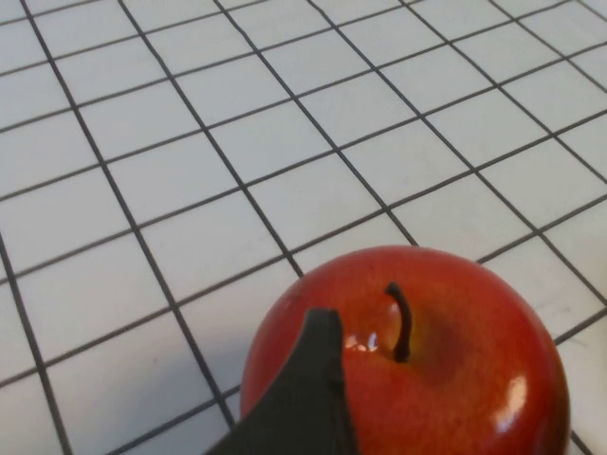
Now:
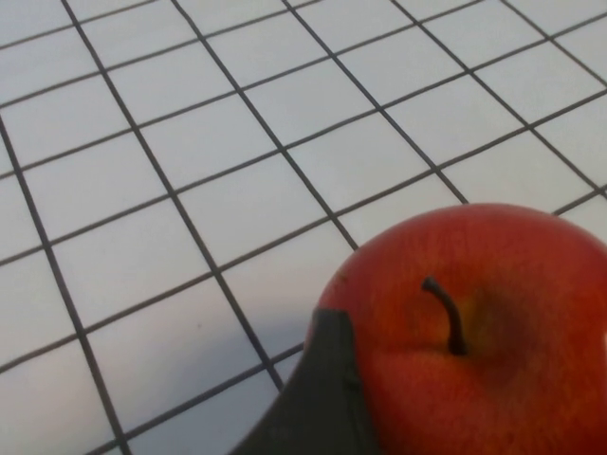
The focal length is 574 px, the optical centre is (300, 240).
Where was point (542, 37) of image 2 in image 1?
[490, 84]
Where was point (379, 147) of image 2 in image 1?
[335, 187]
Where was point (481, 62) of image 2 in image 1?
[432, 107]
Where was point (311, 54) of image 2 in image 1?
[274, 96]
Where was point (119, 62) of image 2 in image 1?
[91, 99]
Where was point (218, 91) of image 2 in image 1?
[184, 129]
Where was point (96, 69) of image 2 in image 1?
[68, 105]
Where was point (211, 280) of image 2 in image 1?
[168, 314]
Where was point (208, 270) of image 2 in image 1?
[166, 305]
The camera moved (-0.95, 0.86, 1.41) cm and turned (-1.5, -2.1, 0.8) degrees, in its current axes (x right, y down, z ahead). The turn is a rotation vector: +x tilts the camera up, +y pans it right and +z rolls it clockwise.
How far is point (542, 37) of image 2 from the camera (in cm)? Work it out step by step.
In image 1: (490, 84)
Lens distortion: small
Without the rotation = (490, 84) rotated by (1.5, 2.1, -0.8) degrees = (513, 63)
Disparity in x = 513 - 542 = -29 px
Pixels from centre = 513 - 300 = 213 px
Depth = (focal length * move right - pixels from centre * move ahead) / disparity = (574 * (-0.95) - 213 * 1.41) / (-29) = (-545.3 - 300.33) / (-29) = -845.63 / (-29) = 29.2 cm
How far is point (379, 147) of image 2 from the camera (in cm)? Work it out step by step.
In image 1: (335, 187)
Lens distortion: small
Without the rotation = (335, 187) rotated by (1.5, 2.1, -0.8) degrees = (355, 171)
Disparity in x = 355 - 379 = -24 px
Pixels from centre = 355 - 300 = 55 px
Depth = (focal length * move right - pixels from centre * move ahead) / disparity = (574 * (-0.95) - 55 * 1.41) / (-24) = (-545.3 - 77.55) / (-24) = -622.85 / (-24) = 26.0 cm
